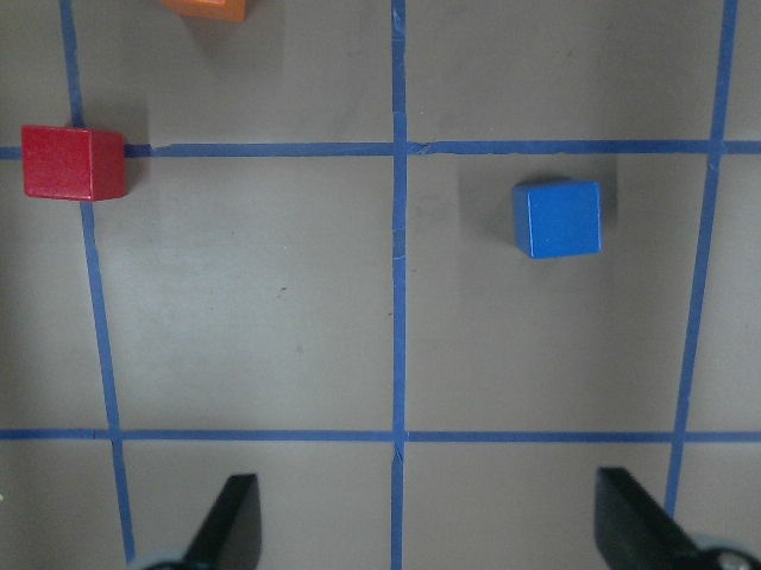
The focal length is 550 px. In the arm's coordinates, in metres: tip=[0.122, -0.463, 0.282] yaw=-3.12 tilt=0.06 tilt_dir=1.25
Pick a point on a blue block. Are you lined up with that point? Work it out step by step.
Blue block: at (555, 214)
Spot straight below the gripper: (407, 302)
Offset right in the picture: about 0.102 m
Offset up in the picture: about 0.069 m
Picture right, in the arm's axes = (cos(yaw), sin(yaw)) = (cos(-3.12), sin(-3.12)) = (-1.000, -0.022)
Picture up, in the arm's axes = (-sin(yaw), cos(yaw)) = (0.022, -1.000)
Move = offset right * picture right + offset up * picture up = 0.102 * (-1.000, -0.022) + 0.069 * (0.022, -1.000) = (-0.100, -0.071) m
New position = tip + move = (0.122, -0.463) + (-0.100, -0.071) = (0.022, -0.534) m
Distance to move = sqrt((-0.100)^2 + (-0.071)^2) = 0.123 m
Lined up (within 0.02 m)? 0.123 >= 0.02, so no
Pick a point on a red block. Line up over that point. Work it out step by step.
Red block: at (69, 163)
Spot straight below the gripper: (407, 302)
Offset right in the picture: about -0.228 m
Offset up in the picture: about 0.113 m
Picture right, in the arm's axes = (cos(yaw), sin(yaw)) = (cos(-3.12), sin(-3.12)) = (-1.000, -0.022)
Picture up, in the arm's axes = (-sin(yaw), cos(yaw)) = (0.022, -1.000)
Move = offset right * picture right + offset up * picture up = -0.228 * (-1.000, -0.022) + 0.113 * (0.022, -1.000) = (0.230, -0.108) m
New position = tip + move = (0.122, -0.463) + (0.230, -0.108) = (0.352, -0.571) m
Distance to move = sqrt(0.230^2 + (-0.108)^2) = 0.254 m
Lined up before the move (within 0.02 m)? 0.254 >= 0.02, so no
